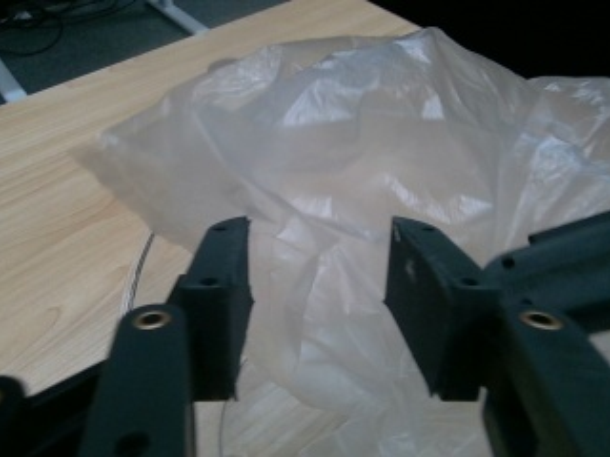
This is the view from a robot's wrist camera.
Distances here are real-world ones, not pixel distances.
Q1. Straight-line distance, point 128,198 to point 12,157? Tell me briefly.
A1. About 12.0 centimetres apart.

Q2. Straight-line distance, point 540,343 to point 231,59? Tell me briefly.
A2. About 45.5 centimetres apart.

Q3. Straight-line distance, point 94,334 to point 14,111? Tell me briefly.
A3. About 25.6 centimetres apart.

Q4. What's the distance from my viewpoint to point 94,334? Tell me briefly.
A4. Roughly 25.0 centimetres from the viewpoint.

